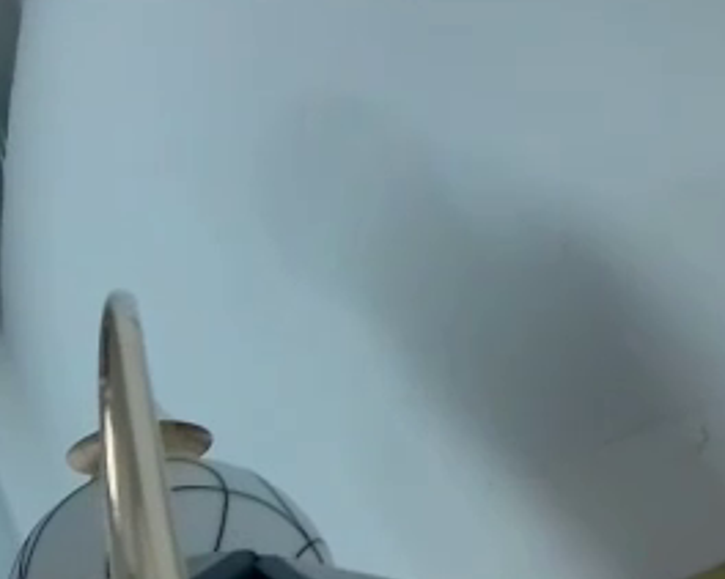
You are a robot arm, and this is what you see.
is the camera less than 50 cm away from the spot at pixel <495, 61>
Yes.
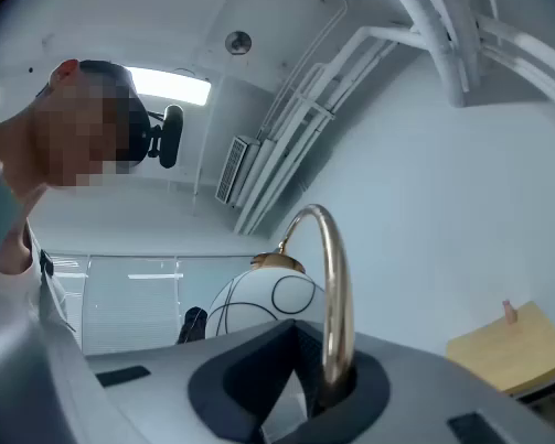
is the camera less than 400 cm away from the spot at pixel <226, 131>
Yes.
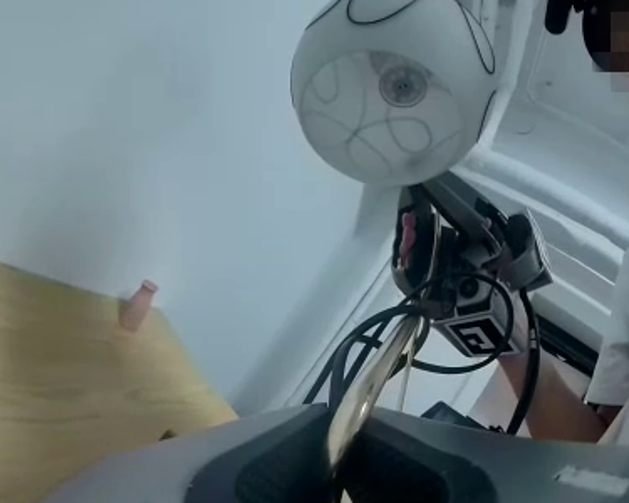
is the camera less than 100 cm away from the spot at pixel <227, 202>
Yes.
